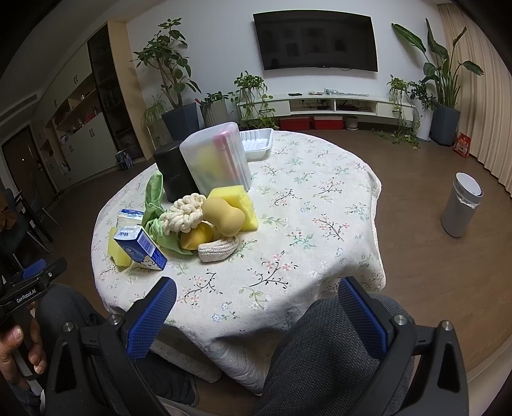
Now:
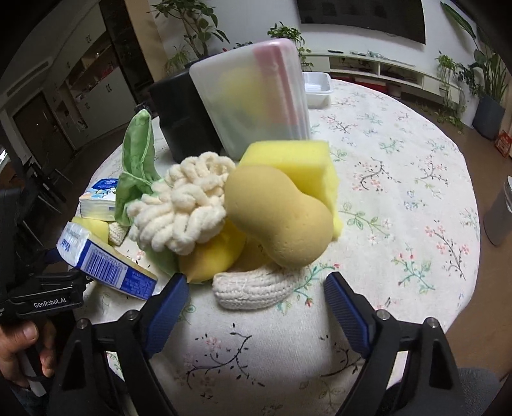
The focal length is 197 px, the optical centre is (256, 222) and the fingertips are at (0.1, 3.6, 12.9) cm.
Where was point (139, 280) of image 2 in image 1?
[159, 256]
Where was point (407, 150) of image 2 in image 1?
[314, 178]
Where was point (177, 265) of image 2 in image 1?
[179, 244]
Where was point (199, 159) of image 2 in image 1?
[191, 196]
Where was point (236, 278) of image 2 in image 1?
[207, 244]
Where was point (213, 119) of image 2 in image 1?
[193, 176]
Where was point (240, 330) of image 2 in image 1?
[210, 271]
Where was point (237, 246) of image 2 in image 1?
[208, 232]
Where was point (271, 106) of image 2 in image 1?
[223, 168]
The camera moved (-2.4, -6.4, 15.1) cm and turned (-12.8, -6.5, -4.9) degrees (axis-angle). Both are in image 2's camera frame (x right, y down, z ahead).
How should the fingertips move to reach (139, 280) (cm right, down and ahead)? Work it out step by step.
Match in image 1: (159, 256)
Lens distortion: large, but it has little effect on this depth
With the camera's turn undone = (159, 256) rotated by (12.8, 6.5, 4.9) degrees = (186, 204)
Shift in y = 204 - 280 = -76 px
Pixels from centre = 204 - 222 = -18 px
Depth = (focal length · move down - pixels from centre · move ahead) / shift = (197 · (-6.4) - (-18) · 15.1) / (-76) = (-1260.8 - (-271.8)) / (-76) = -989 / (-76) = 13.0 cm
Right of the camera ≈ -9.3 cm
Down from the camera ≈ 4.6 cm
Offset = (right, down, depth) - fingertips = (-9.3, 4.6, 13.0) - (0.1, 3.6, 12.9) = (-9.4, 1.0, 0.1) cm
Would the fingertips close on that exact spot? no
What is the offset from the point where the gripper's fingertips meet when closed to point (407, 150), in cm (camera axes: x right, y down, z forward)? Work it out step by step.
Match in image 1: (314, 178)
Lens distortion: too large to triangulate
Depth by eye ≈ 18.1 cm
Right of the camera ≈ 18.9 cm
Down from the camera ≈ -9.0 cm
Offset = (right, down, depth) - fingertips = (18.9, -9.0, 18.1) - (0.1, 3.6, 12.9) = (18.8, -12.6, 5.2) cm
Would the fingertips close on that exact spot? no
